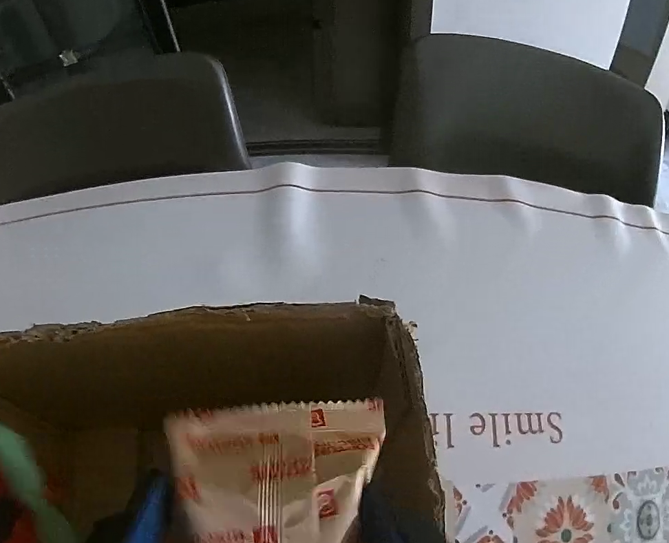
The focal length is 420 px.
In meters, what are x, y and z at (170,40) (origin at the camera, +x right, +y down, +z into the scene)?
(-0.453, -0.743, 1.104)

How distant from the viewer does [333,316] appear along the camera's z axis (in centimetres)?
15.5

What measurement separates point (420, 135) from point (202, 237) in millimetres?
247

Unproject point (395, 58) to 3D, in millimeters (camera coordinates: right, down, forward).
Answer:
(233, -749, 1339)

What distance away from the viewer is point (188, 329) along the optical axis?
15.4cm

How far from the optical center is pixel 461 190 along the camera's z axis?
15.84 inches

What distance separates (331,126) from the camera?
161.4cm

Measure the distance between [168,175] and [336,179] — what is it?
17.6 cm

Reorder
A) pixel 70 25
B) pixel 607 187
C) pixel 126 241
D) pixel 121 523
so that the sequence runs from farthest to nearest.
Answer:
pixel 70 25 → pixel 607 187 → pixel 126 241 → pixel 121 523

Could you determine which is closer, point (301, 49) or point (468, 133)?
point (468, 133)

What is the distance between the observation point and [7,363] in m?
0.16

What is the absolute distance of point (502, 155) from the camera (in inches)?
17.31

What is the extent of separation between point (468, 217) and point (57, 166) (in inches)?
17.37

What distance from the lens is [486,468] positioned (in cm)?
25.7

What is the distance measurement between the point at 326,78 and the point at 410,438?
4.989 feet

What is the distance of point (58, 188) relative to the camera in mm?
421

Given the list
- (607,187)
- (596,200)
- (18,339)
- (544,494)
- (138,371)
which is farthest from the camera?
(607,187)

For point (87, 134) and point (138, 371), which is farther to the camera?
point (87, 134)

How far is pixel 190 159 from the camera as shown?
41.4 centimetres

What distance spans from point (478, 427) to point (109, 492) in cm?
26.4

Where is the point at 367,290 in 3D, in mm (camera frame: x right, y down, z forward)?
(26, 15, 337)

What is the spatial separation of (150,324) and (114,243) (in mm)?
265

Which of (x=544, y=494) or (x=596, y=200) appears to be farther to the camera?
(x=596, y=200)
